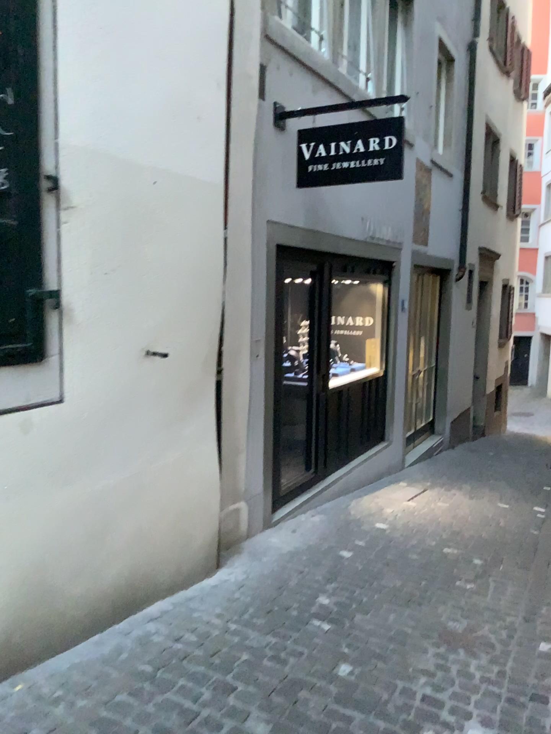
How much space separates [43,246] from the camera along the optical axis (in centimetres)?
226

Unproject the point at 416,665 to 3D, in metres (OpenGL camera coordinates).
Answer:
(0.63, -1.35, -2.71)

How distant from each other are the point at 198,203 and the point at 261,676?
7.10ft

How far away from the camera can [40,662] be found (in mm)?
2432

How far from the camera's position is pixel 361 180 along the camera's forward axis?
161 inches

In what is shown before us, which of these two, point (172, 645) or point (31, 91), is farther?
point (172, 645)

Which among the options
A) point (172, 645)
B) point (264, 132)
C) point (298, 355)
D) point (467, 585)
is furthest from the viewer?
point (298, 355)

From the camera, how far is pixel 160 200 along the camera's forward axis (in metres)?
2.81

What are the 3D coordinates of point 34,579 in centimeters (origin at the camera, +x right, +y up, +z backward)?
(-92, -85, -235)

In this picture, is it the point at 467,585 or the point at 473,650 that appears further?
the point at 467,585

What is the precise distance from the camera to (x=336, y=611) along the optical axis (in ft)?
10.5

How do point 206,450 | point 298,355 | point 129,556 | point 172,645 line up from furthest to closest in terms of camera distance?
point 298,355, point 206,450, point 129,556, point 172,645

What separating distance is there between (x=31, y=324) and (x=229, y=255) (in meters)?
1.74

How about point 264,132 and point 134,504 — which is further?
point 264,132

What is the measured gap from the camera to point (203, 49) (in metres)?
2.97

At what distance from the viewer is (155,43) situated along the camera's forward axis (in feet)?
8.77

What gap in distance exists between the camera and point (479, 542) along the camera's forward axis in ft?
15.7

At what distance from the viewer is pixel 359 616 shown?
3168 mm

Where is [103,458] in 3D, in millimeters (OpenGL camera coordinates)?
(-732, -427, -2627)

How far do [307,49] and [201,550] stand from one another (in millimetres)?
3545

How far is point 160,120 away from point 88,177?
53cm

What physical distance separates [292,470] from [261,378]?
3.45ft

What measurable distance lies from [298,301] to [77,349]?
2.67 metres
